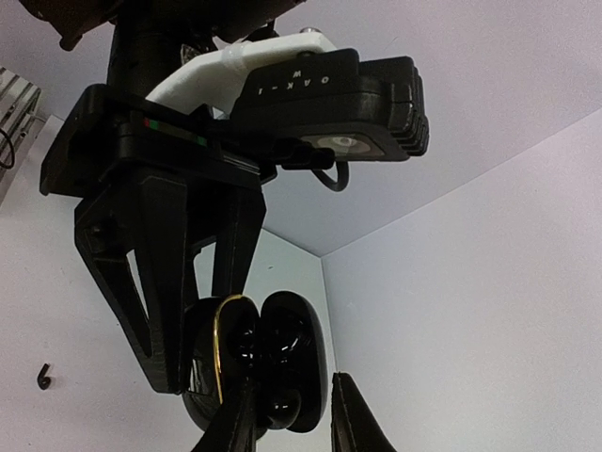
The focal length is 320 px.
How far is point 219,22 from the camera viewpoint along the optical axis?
135mm

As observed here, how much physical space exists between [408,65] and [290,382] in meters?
0.10

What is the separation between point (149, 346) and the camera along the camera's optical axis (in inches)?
4.26

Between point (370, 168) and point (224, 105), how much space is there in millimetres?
522

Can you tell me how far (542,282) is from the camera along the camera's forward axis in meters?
0.48

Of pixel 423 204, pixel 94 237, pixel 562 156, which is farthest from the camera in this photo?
pixel 423 204

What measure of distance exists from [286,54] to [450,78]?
47.2 cm

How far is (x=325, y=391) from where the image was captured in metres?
0.10

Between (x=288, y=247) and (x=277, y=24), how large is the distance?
0.52 metres

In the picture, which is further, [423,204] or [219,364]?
[423,204]

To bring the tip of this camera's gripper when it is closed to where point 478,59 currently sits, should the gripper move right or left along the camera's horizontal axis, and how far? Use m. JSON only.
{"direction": "right", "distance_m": 0.289}

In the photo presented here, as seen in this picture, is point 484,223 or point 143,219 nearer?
point 143,219

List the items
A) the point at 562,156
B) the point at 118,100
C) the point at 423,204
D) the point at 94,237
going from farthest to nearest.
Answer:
1. the point at 423,204
2. the point at 562,156
3. the point at 94,237
4. the point at 118,100

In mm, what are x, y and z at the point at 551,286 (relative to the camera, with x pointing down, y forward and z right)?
(111, 460, 474)

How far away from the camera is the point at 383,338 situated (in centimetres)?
66.9

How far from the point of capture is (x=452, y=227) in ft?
2.14

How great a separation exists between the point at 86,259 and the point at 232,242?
65 mm

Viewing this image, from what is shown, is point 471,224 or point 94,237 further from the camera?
point 471,224

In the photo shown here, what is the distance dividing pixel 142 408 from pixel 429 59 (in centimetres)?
62.6

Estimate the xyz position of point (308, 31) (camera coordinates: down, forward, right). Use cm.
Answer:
(-5.3, 7.8, 0.4)

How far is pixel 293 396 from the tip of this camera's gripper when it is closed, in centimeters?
0.4

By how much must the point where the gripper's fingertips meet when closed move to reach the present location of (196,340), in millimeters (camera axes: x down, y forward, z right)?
(-15, 6, -32)

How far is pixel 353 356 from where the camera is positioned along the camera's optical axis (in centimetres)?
69.9

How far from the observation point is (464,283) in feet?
1.93

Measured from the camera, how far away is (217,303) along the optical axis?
0.334 ft

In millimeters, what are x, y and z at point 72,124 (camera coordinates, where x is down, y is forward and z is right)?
(-34, 88, -75)

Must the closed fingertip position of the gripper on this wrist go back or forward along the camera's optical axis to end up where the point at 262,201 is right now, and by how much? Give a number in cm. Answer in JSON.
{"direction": "forward", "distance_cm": 5.1}
